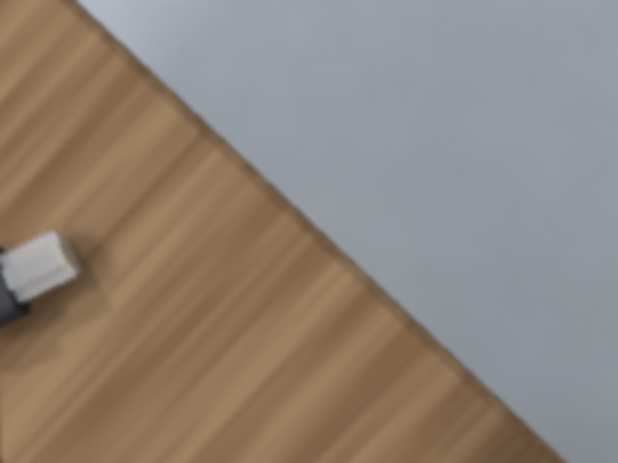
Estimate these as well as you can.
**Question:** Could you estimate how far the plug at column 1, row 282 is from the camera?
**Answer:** 23 cm

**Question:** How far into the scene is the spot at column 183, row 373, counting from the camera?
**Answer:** 24 cm

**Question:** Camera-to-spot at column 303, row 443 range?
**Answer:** 24 cm

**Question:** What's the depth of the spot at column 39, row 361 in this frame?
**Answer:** 24 cm

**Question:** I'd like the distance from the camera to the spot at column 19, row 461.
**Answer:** 24 cm

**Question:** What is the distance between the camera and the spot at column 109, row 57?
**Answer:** 24 cm

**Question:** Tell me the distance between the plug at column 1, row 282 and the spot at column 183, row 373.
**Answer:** 5 cm

